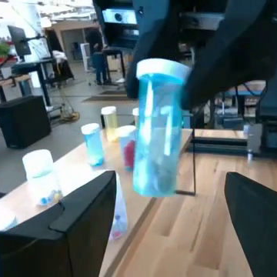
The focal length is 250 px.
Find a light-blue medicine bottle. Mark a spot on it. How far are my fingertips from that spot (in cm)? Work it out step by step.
Where the fingertips would meet: pixel (176, 184), depth ≈ 11.0 cm
Light-blue medicine bottle: pixel (158, 134), depth ≈ 12.3 cm
Forward = object depth − fingertip depth = 12.3 − 11.0 = 1.3 cm
Right of the fingertips ≈ -0.8 cm
Down from the fingertips ≈ -2.2 cm
Total distance = √(forward² + right² + down²) = √(1.3² + (-0.8)² + (-2.2)²) = 2.7 cm
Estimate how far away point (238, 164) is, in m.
0.63
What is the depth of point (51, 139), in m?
3.26
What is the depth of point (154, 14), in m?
0.14
